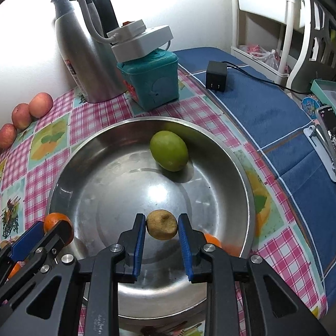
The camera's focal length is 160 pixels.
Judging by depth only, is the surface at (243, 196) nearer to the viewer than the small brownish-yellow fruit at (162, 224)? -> nope
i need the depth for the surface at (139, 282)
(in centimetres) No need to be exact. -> 13 cm
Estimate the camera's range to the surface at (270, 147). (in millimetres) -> 193 mm
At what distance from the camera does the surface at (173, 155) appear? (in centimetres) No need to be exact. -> 17 cm
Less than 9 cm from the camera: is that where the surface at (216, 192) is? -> nope
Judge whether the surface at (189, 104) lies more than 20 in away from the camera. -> nope
